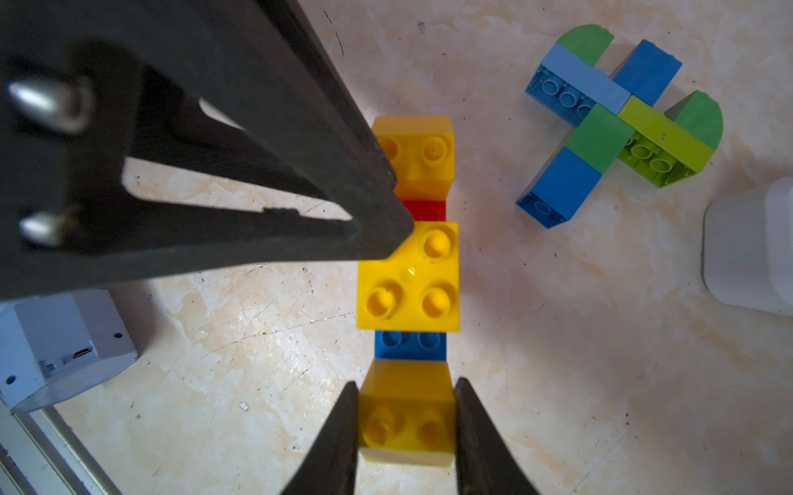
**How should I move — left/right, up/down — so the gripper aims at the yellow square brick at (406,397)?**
right by 0.1 inches / up by 0.3 inches

